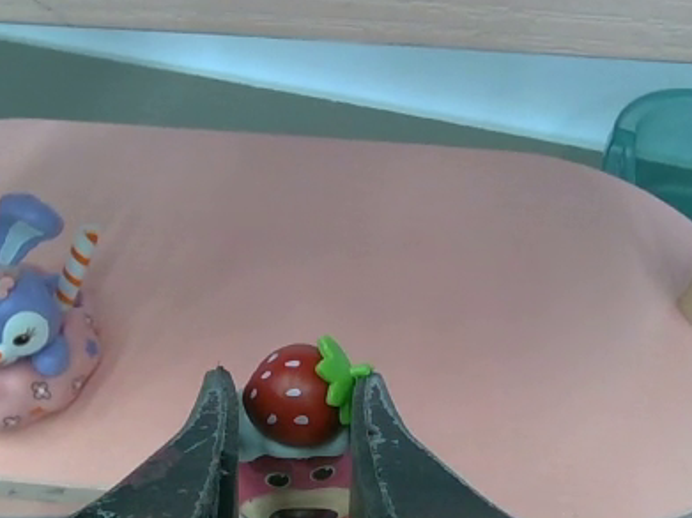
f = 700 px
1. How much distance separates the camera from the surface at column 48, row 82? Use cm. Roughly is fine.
approximately 69 centimeters
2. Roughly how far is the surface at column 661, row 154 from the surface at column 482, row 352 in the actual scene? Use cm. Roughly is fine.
approximately 44 centimeters
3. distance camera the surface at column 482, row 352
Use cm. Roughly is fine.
approximately 24 centimeters
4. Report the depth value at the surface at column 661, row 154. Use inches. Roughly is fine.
approximately 24 inches
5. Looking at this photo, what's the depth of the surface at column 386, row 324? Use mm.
approximately 250 millimeters
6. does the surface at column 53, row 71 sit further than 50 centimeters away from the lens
yep
